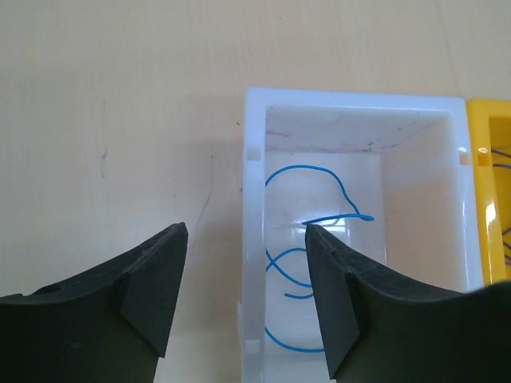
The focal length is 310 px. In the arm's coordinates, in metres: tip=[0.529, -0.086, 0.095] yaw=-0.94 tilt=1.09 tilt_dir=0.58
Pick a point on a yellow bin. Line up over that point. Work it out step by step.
Yellow bin: pixel (489, 115)
Going straight down, the gripper lands at: (245, 230)
Offset right in the picture ~ 0.135 m
Offset up in the picture ~ 0.063 m
Picture right, in the arm's axes = (cos(yaw), sin(yaw)) = (cos(-0.94), sin(-0.94)) = (0.590, -0.808)
Picture up, in the arm's axes = (-sin(yaw), cos(yaw)) = (0.808, 0.590)
Move = offset right * picture right + offset up * picture up = 0.135 * (0.590, -0.808) + 0.063 * (0.808, 0.590) = (0.131, -0.072) m
New position = tip + move = (0.529, -0.086) + (0.131, -0.072) = (0.660, -0.158) m
Length of the move = sqrt(0.131**2 + (-0.072)**2) = 0.149 m
Lined up before the move (within 0.02 m)? 0.149 >= 0.02, so no
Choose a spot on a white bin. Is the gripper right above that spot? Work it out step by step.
White bin: pixel (398, 149)
Going straight down, the gripper lands at: (245, 230)
Offset right in the picture ~ 0.110 m
Offset up in the picture ~ 0.061 m
Picture right, in the arm's axes = (cos(yaw), sin(yaw)) = (cos(-0.94), sin(-0.94)) = (0.590, -0.808)
Picture up, in the arm's axes = (-sin(yaw), cos(yaw)) = (0.808, 0.590)
Move = offset right * picture right + offset up * picture up = 0.110 * (0.590, -0.808) + 0.061 * (0.808, 0.590) = (0.114, -0.053) m
New position = tip + move = (0.529, -0.086) + (0.114, -0.053) = (0.643, -0.139) m
Length of the move = sqrt(0.114**2 + (-0.053)**2) = 0.126 m
Lined up (within 0.02 m)? 0.126 >= 0.02, so no
